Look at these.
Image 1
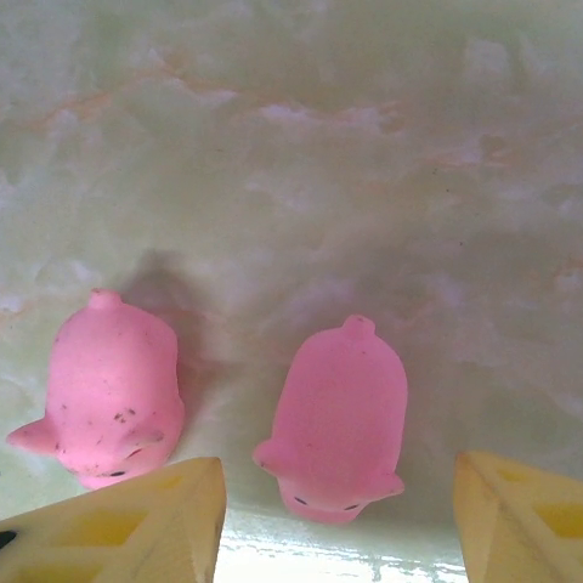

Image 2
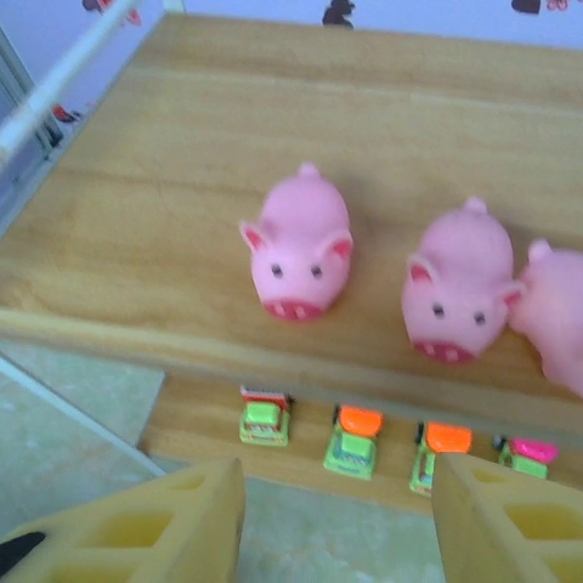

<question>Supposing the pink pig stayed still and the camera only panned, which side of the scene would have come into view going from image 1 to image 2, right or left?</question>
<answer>left</answer>
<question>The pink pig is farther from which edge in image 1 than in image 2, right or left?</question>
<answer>right</answer>
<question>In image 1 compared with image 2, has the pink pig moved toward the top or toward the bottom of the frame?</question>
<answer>toward the bottom</answer>
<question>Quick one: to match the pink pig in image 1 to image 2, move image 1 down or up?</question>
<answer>up</answer>
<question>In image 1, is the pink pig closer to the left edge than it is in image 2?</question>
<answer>yes</answer>
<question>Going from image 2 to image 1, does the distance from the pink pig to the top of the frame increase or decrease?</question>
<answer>increase</answer>
